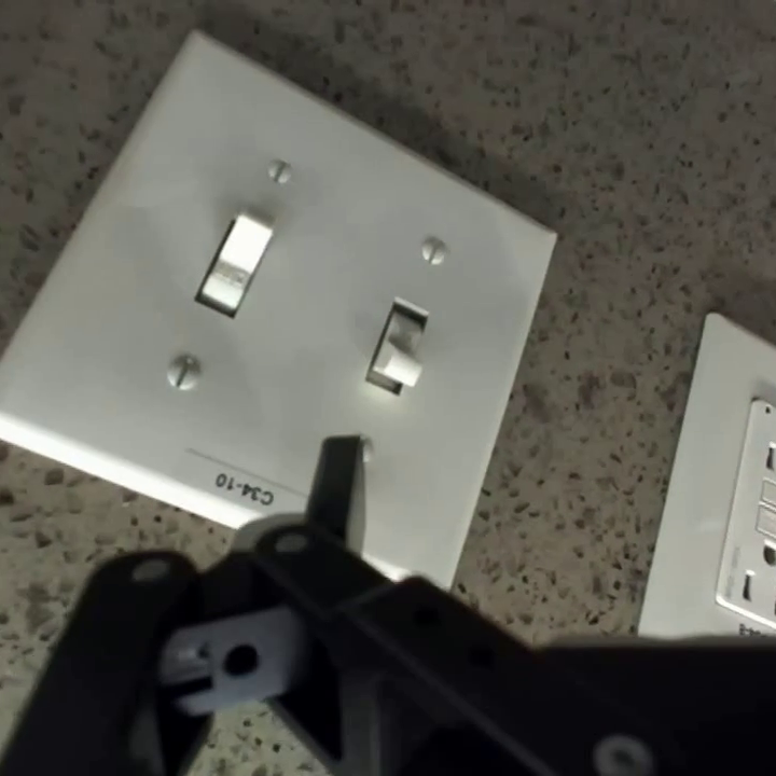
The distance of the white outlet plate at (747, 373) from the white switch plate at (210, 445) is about 16.9 centimetres.
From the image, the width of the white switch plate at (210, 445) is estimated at 11.5 centimetres.
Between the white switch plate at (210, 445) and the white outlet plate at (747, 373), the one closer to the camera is the white switch plate.
